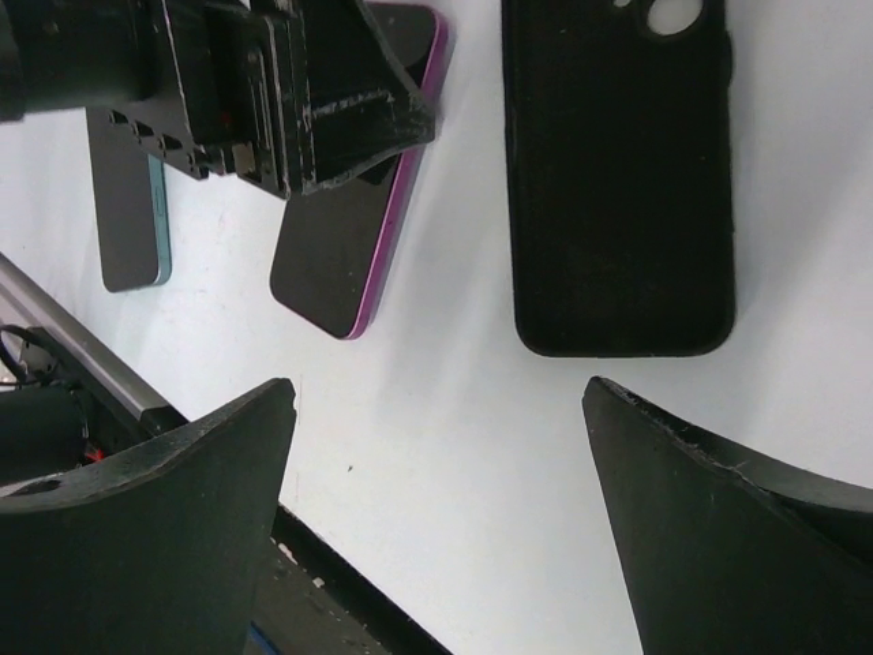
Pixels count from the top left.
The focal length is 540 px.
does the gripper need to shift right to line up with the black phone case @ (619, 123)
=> Yes.
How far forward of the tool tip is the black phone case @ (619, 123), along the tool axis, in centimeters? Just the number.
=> 9.5
